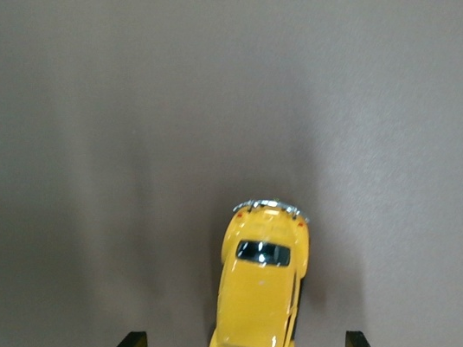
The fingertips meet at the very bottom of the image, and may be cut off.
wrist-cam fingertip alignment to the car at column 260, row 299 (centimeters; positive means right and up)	[0.7, 2.3]
